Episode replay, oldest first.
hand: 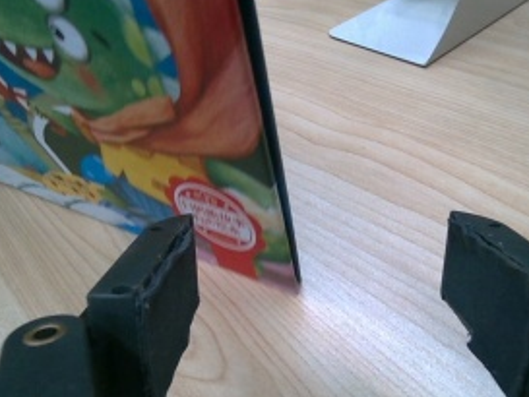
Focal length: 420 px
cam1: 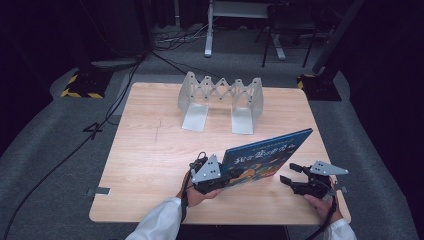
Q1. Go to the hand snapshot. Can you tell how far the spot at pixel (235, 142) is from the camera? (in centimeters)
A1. 12 centimeters

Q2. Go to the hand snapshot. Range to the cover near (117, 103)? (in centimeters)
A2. 13 centimeters

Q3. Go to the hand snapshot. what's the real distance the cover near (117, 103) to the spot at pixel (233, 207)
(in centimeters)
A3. 5 centimeters

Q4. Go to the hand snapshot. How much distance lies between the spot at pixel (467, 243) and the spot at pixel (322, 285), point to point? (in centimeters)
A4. 8 centimeters

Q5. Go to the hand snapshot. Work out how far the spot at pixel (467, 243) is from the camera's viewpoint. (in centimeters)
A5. 8 centimeters

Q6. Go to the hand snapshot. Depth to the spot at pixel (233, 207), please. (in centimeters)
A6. 14 centimeters

